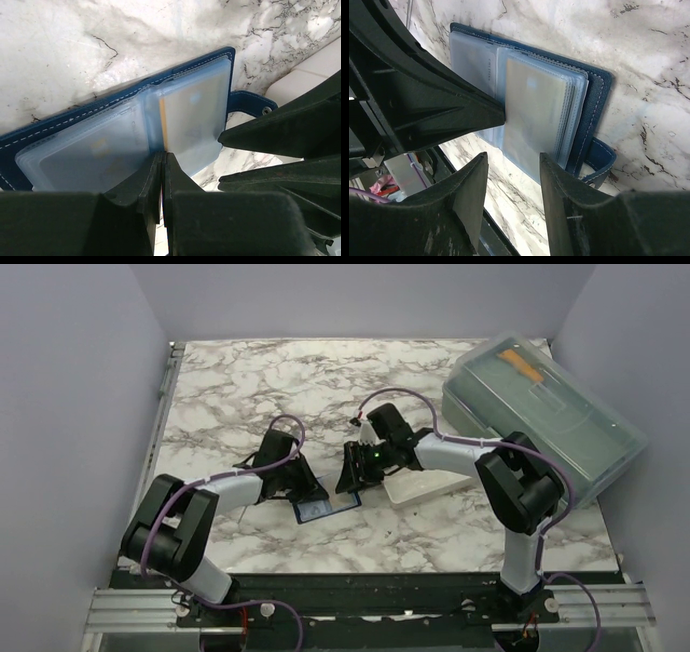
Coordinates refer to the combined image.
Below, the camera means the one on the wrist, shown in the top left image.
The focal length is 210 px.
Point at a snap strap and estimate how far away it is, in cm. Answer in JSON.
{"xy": [250, 101], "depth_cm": 18.2}
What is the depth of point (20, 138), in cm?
8.8
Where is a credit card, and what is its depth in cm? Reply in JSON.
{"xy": [192, 115], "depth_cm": 14.4}
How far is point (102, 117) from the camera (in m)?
0.104
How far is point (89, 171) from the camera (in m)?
0.110
